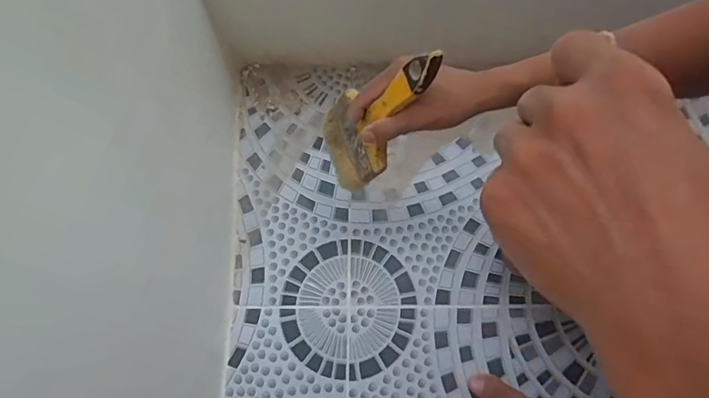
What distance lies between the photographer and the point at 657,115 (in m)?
0.143

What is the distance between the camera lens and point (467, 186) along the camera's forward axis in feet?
2.322

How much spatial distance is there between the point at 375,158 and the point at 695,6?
1.004 feet

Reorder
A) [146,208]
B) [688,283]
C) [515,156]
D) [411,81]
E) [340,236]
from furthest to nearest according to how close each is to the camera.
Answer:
[340,236]
[146,208]
[411,81]
[515,156]
[688,283]

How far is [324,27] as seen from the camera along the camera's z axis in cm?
68.9

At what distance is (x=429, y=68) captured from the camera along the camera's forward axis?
37.6 centimetres

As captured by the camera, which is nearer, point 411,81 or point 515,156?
point 515,156

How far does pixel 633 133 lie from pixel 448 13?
1.744ft

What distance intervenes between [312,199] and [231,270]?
158mm

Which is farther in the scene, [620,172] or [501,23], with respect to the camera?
[501,23]

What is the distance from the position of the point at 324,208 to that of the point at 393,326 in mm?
202

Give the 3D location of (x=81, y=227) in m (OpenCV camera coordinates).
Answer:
(-0.336, 0.034, 0.594)

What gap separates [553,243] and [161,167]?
588 mm

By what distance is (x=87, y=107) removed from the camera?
0.571 metres

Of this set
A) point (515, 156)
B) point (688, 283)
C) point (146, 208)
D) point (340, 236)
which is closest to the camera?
point (688, 283)

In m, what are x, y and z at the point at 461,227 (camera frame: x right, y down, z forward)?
(0.163, 0.044, 0.695)

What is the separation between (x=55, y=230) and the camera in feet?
1.906

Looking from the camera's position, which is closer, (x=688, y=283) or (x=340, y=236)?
(x=688, y=283)

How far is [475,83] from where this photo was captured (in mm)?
407

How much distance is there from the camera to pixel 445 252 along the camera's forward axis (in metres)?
0.689

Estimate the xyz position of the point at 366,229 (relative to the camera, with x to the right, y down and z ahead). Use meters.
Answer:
(0.020, 0.045, 0.701)

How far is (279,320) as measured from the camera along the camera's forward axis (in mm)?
676

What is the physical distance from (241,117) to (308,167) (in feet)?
0.454
